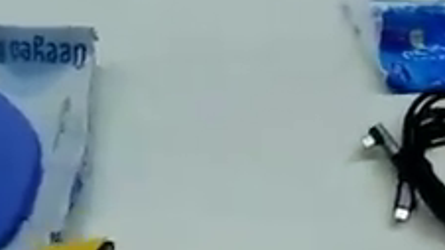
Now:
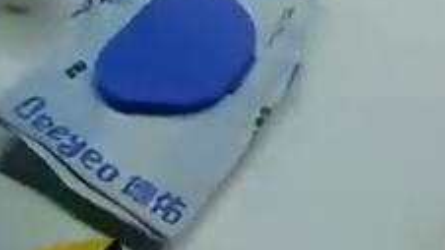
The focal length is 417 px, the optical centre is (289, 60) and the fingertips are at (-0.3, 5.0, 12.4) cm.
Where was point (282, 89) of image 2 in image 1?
[67, 204]
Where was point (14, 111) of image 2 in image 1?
out of view
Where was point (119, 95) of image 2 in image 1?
out of view
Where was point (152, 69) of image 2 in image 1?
out of view
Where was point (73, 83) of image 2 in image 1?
out of view
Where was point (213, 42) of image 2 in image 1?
[1, 164]
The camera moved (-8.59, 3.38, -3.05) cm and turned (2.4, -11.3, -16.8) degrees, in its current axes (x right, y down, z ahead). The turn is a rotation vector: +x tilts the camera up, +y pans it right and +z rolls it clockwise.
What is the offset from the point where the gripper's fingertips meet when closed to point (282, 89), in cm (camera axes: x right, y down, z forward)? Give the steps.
In image 1: (67, 204)
Lens distortion: too large to triangulate
Estimated depth: about 22.4 cm
Right of the camera = (x - centre x) * depth / focal length = (282 - 289) * 22.4 / 417 = -0.4 cm
Down from the camera = (y - centre y) * depth / focal length = (89 - 60) * 22.4 / 417 = 1.6 cm
From the fingertips = (right, down, depth) - fingertips = (-0.4, 1.6, 22.4) - (-0.3, 5.0, 12.4) = (-0.1, -3.4, 10.0) cm
Between the fingers? no
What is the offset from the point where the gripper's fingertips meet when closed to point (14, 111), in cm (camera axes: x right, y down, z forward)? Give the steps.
In image 1: out of view, so can't triangulate
Estimated depth: about 15.7 cm
Right of the camera: about -12.4 cm
Down from the camera: about 2.3 cm
From the fingertips = (right, down, depth) - fingertips = (-12.4, 2.3, 15.7) - (-0.3, 5.0, 12.4) = (-12.1, -2.7, 3.3) cm
Between the fingers? no
